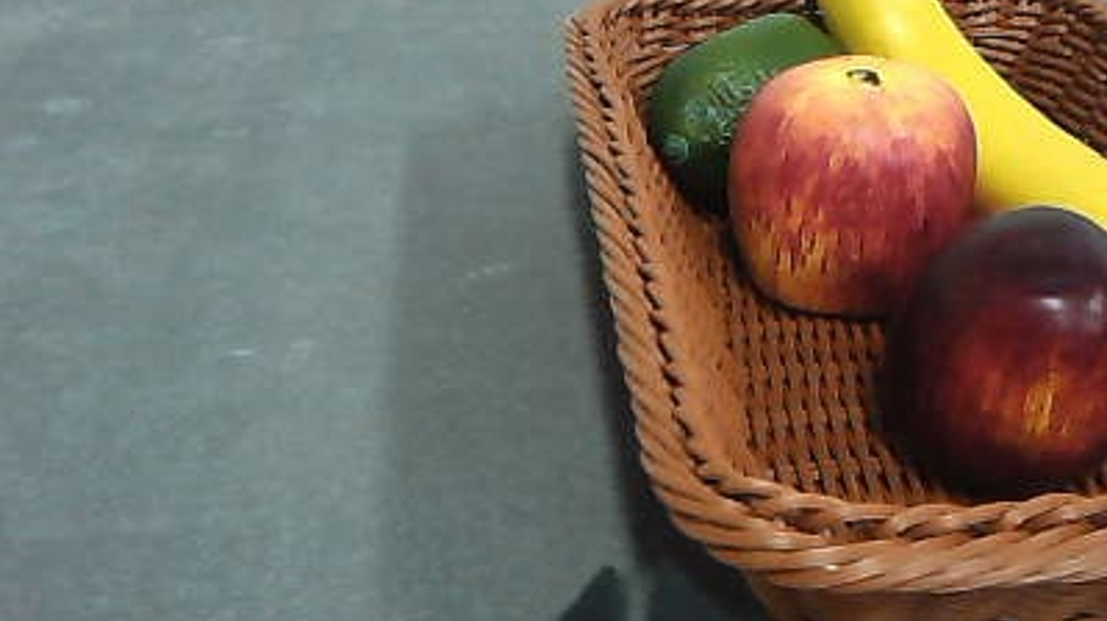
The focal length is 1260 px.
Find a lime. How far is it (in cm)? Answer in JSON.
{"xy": [708, 84], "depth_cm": 39.9}
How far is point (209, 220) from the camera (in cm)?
43.5
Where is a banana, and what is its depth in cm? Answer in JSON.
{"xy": [880, 6], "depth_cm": 41.3}
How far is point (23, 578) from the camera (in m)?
0.290
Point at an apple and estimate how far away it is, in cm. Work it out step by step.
Location: (855, 145)
Endpoints: (851, 56), (851, 314)
Apparent size = 314 - 56 = 258 px
Actual size ≈ 7.2 cm
Distance from the camera = focal length × actual size / apparent size = 1260 × 7.2 / 258 = 35.2 cm
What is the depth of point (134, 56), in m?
0.559
